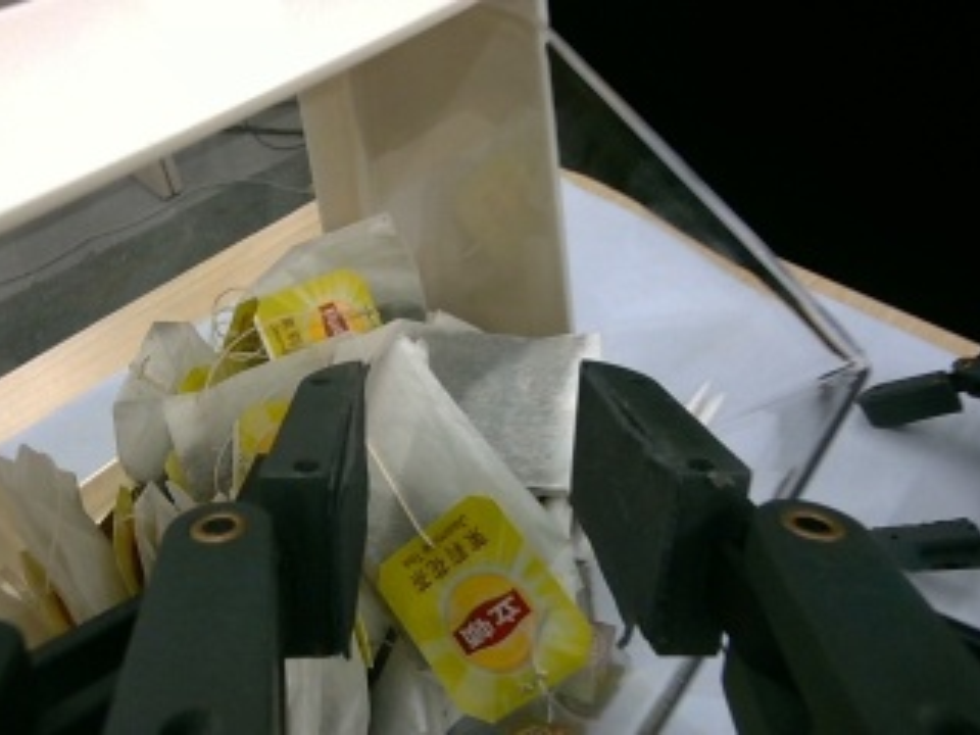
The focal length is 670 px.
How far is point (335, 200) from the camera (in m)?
0.190
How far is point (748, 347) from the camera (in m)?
0.392
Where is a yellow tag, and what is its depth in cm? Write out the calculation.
Pixel: (494, 620)
Edges: (432, 546), (544, 691)
Size in pixels = √((544 - 432)² + (691 - 546)²) = 183 px
Physical size ≈ 2.9 cm
Depth = focal length · physical size / size in pixels = 670 · 2.9 / 183 = 10.6 cm
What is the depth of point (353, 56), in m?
0.101
